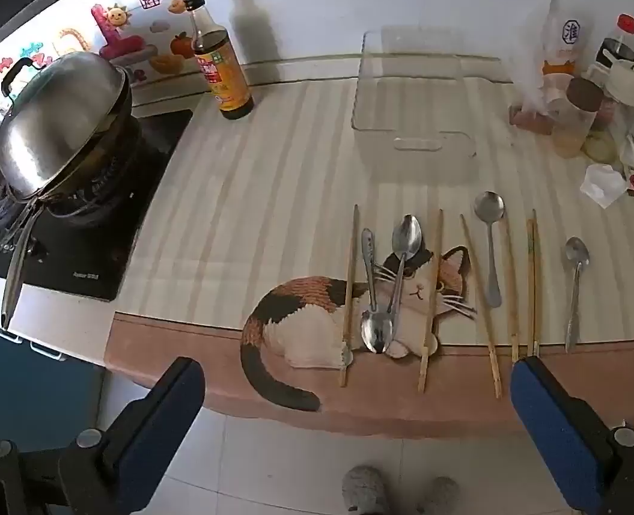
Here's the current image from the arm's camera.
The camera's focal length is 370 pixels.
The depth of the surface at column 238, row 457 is 1123 millimeters.
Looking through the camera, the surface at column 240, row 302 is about 480 millimeters away.
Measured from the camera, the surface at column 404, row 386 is 392 millimeters away.
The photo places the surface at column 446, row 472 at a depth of 978 millimeters.
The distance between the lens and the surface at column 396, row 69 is 613 millimeters.
